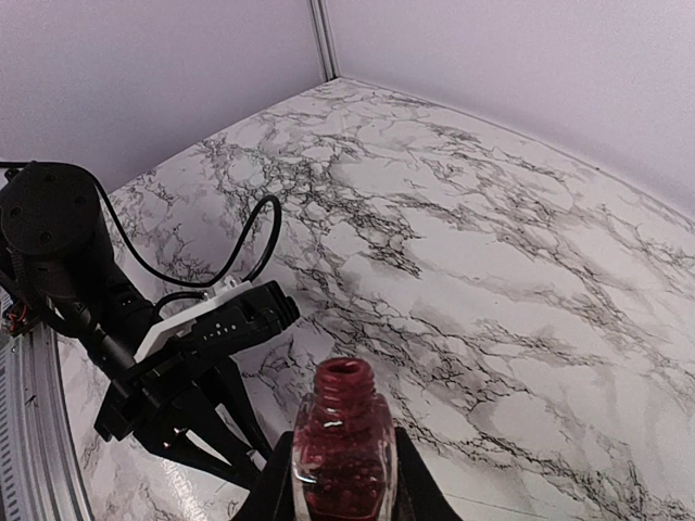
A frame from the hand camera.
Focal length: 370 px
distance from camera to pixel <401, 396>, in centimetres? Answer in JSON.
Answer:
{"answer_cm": 27.7}
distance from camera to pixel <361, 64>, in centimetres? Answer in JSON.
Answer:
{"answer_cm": 76.8}
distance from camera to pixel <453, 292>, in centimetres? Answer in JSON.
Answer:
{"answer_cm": 33.9}
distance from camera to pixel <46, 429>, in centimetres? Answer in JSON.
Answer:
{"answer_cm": 29.1}
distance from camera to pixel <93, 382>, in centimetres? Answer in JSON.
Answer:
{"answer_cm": 32.7}
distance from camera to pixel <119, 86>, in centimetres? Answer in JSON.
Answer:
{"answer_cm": 58.3}
